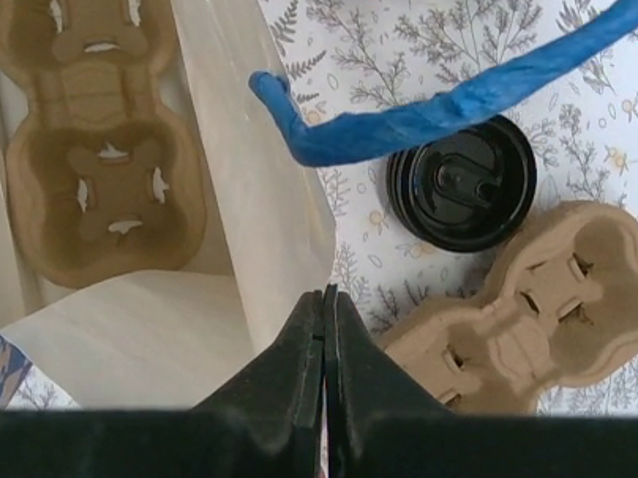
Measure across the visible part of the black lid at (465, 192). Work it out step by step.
Physical size ~ 9.0 cm
Edge pixels: (400, 216), (533, 167)
Size in the image = sqrt((533 - 400)**2 + (216 - 167)**2) = 142 px
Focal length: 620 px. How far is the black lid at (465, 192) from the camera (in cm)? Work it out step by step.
Depth = focal length * physical size / size in the image = 620 * 9.0 / 142 = 39.3 cm
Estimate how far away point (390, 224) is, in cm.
42.4
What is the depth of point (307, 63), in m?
0.403
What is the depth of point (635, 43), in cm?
44.2
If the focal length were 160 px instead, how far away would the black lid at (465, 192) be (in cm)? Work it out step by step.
Depth = focal length * physical size / size in the image = 160 * 9.0 / 142 = 10.1 cm
